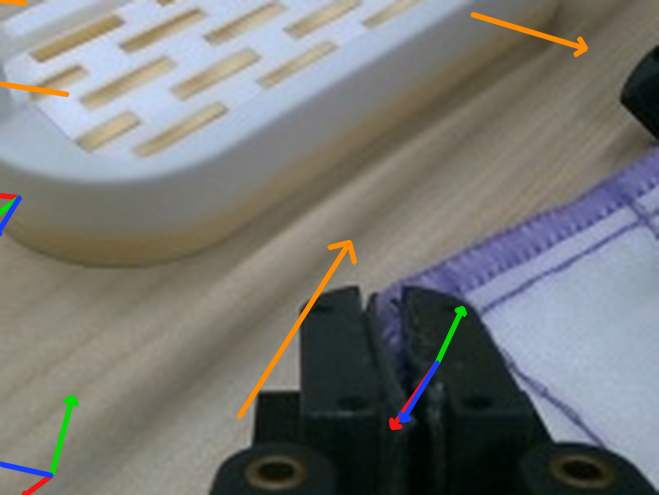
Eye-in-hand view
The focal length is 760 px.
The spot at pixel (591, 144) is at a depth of 178 millimeters.
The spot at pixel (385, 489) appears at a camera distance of 77 millimeters.
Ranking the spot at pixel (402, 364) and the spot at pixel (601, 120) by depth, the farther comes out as the spot at pixel (601, 120).
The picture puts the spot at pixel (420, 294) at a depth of 103 millimeters.
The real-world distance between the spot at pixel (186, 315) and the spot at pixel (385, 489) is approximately 72 millimeters.
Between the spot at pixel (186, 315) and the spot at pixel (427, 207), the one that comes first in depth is the spot at pixel (186, 315).
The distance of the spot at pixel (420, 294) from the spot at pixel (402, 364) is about 13 millimeters.
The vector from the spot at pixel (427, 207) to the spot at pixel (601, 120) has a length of 54 millimeters.
